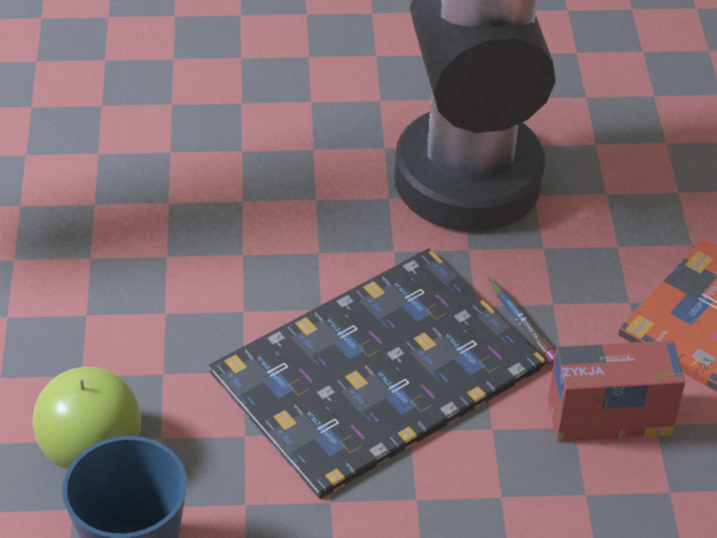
Need depth of the box @ (615,390) from the camera. Answer in centimeters. No need to be exact. Digits only. 121
How far back from the lens is the pen @ (524,322) (centimeters)? No need to be exact. Digits only. 131
Judging from the image, how far is the spot at pixel (491,80) from the spot at pixel (212,0) (centimeters)? No need to be exact. Digits only. 39
Please tell me the depth of the book @ (374,370) as seen from the camera. Answer in centimeters. No need to be exact. Digits only. 127
Tell me the distance between the spot at pixel (262,356) and the box @ (615,390). Answer in centimeters. No need to be exact. Digits only. 26
Let me know the depth of the spot at pixel (262,356). Answer in centimeters. No need to be exact. Digits only. 128
From the book @ (374,370), how far is the spot at pixel (314,391) (centimeters)? No need to be exact. Digits only. 5
